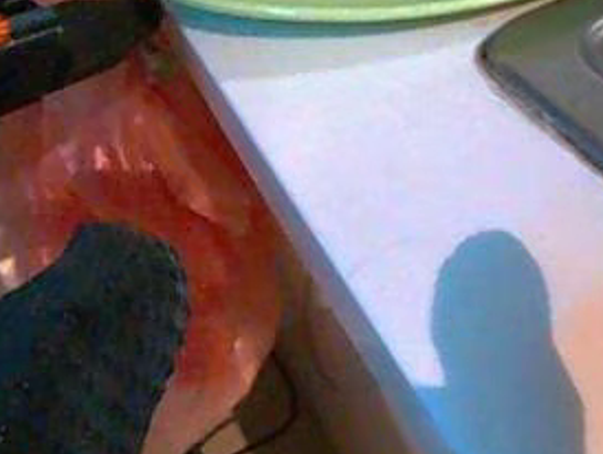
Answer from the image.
I'm wondering how far the spot at pixel (410, 307) is from the spot at pixel (520, 252). Report lengths in metres. Digits only. 0.027
Along the viewing direction, how far away is the spot at pixel (410, 307) in metres? Digits only. 0.191
How far from the camera would you say the spot at pixel (520, 252) is in metres? Digits only. 0.191
